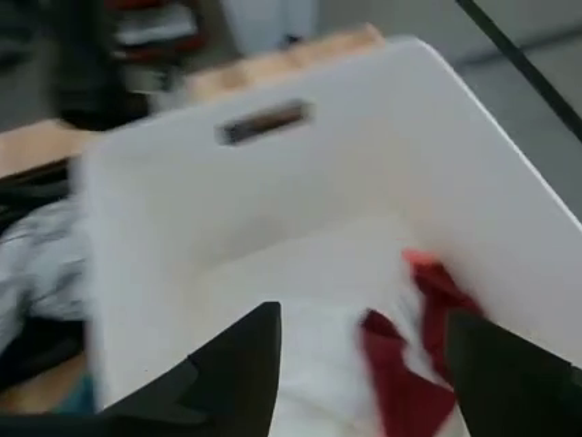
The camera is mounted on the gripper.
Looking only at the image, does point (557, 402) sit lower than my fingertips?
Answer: yes
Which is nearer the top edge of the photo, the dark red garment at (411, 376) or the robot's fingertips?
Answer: the robot's fingertips
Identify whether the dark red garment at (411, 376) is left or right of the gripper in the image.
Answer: right
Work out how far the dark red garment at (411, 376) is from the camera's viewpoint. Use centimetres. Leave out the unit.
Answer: 36.8
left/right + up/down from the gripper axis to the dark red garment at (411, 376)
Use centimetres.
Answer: right 6.2; down 17.1
